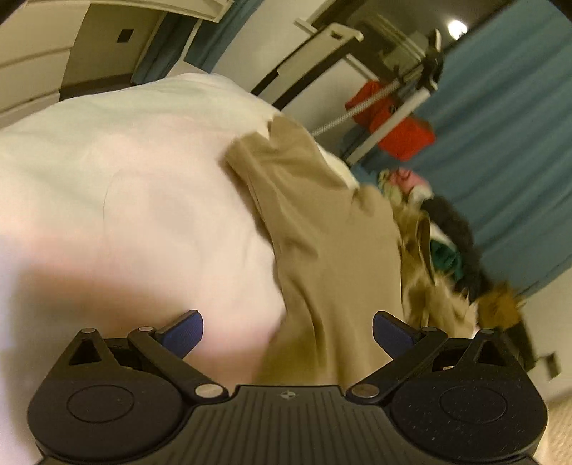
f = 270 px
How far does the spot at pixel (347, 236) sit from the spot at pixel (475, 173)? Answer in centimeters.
Approx. 140.7 centimeters.
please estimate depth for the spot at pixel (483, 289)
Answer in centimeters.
Approx. 149.5 centimeters.
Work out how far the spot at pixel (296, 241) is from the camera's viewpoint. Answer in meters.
Approx. 0.225 meters.
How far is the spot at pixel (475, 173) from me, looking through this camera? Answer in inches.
Approx. 47.0 inches.
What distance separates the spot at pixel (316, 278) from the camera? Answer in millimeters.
Approx. 224 millimeters.
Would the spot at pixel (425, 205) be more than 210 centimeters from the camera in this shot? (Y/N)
N.
